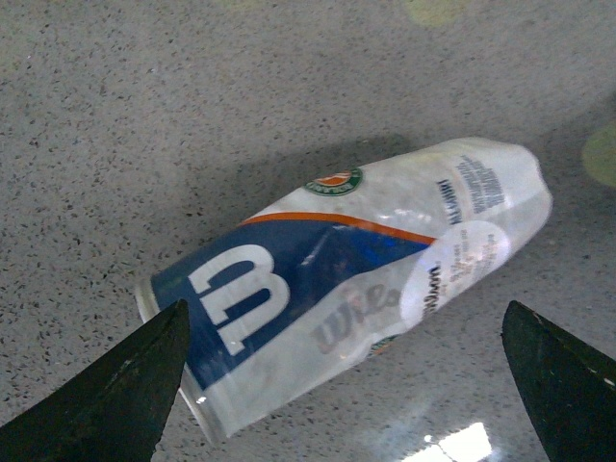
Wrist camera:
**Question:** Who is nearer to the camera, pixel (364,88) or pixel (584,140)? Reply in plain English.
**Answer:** Should be pixel (364,88).

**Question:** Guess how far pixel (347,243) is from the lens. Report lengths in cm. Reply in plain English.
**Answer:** Looks like 15.8cm.

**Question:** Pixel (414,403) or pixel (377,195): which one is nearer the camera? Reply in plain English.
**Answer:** Pixel (377,195) is in front.

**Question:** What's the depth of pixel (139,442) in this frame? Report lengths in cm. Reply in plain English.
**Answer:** Its depth is about 7.7cm.

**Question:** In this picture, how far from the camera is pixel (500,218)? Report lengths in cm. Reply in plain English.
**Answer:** Roughly 19.0cm from the viewpoint.

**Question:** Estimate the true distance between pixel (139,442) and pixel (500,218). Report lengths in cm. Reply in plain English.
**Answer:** About 17.9cm.

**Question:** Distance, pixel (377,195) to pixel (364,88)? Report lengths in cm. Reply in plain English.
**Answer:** approx 13.3cm

